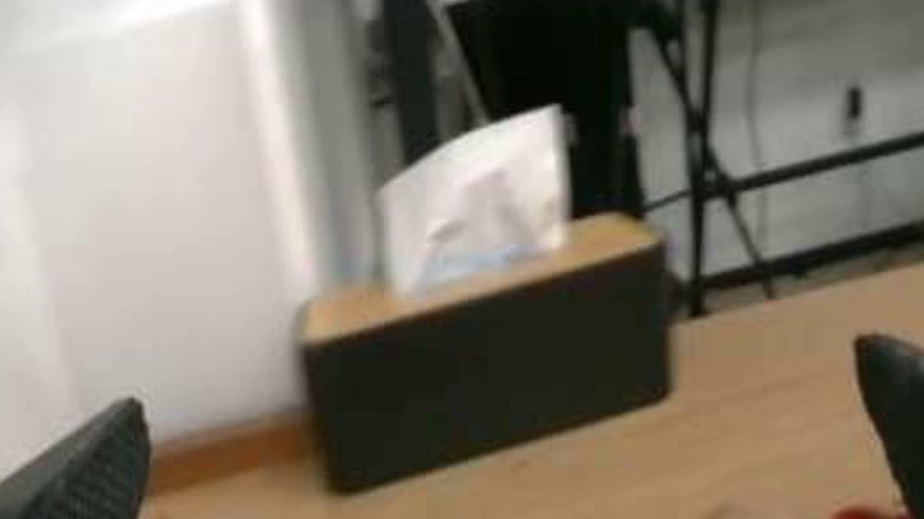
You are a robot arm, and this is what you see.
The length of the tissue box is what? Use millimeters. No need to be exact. 223 millimeters
